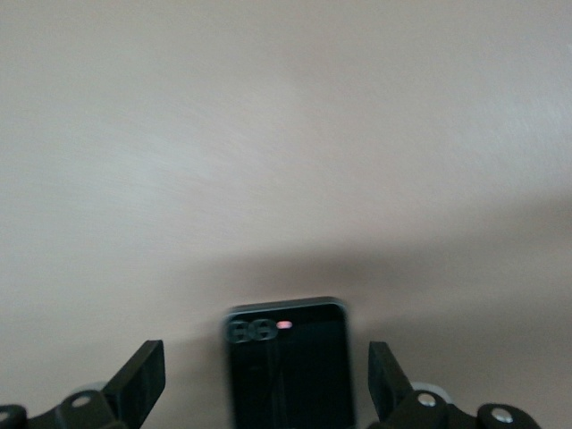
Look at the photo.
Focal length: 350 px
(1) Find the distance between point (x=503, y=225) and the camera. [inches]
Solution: 8.7 inches
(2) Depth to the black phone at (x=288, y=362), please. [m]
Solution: 0.202 metres
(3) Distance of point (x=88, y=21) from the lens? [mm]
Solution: 202 millimetres
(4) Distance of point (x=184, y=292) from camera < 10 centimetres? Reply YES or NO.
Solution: NO
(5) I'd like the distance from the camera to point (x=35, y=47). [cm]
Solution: 20.0 centimetres
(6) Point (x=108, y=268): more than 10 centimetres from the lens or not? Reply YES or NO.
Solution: YES
